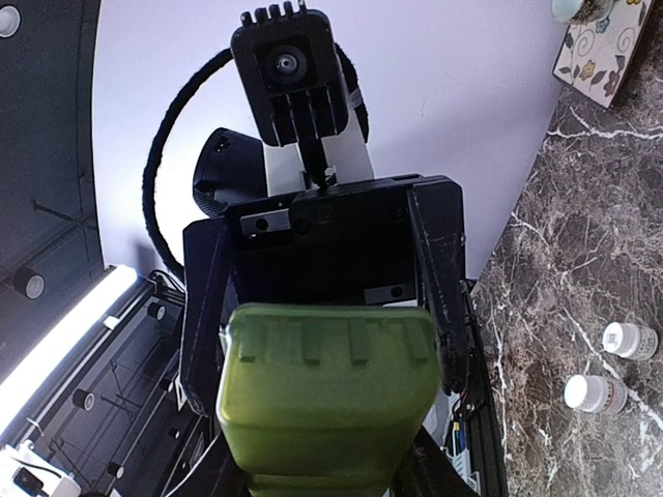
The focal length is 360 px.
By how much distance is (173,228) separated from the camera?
780 mm

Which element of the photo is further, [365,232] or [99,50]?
[99,50]

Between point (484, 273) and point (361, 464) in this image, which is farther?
point (484, 273)

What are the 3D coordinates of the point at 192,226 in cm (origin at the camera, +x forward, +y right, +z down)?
(14.1, -5.4, -1.0)

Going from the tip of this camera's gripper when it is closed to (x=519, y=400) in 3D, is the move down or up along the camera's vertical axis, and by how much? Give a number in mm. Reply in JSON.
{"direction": "down", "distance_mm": 145}

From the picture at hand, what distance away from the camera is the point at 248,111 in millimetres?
615

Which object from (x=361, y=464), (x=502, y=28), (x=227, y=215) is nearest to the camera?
(x=361, y=464)

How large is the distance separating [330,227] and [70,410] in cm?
416.3

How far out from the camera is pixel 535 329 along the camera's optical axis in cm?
40.9

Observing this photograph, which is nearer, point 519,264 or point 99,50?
point 519,264

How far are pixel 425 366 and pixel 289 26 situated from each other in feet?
0.364

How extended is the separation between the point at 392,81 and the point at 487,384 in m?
0.525

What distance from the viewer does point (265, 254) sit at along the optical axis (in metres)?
0.157

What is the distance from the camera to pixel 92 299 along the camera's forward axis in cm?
68.6

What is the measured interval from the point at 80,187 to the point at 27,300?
108.4cm

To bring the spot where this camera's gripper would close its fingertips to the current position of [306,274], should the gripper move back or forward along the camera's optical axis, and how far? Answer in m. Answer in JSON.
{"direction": "forward", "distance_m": 0.068}

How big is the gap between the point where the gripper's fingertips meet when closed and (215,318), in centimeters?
4.7

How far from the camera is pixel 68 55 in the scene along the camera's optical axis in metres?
2.022

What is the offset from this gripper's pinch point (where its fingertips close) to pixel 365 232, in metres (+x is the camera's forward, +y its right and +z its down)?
(0.057, 0.018, -0.059)

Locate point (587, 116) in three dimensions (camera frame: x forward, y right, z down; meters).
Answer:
(0.375, 0.371, -0.186)

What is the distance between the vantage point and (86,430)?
9.847ft

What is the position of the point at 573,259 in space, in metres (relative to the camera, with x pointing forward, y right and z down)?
(0.365, 0.312, 0.012)

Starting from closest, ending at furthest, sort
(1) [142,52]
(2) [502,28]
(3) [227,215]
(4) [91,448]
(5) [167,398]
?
1. (3) [227,215]
2. (2) [502,28]
3. (1) [142,52]
4. (4) [91,448]
5. (5) [167,398]

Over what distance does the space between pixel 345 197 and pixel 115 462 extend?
15.867ft

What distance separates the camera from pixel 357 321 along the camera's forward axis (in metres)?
0.062

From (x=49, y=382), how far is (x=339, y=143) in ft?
2.293

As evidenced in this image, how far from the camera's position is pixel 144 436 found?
12.759ft
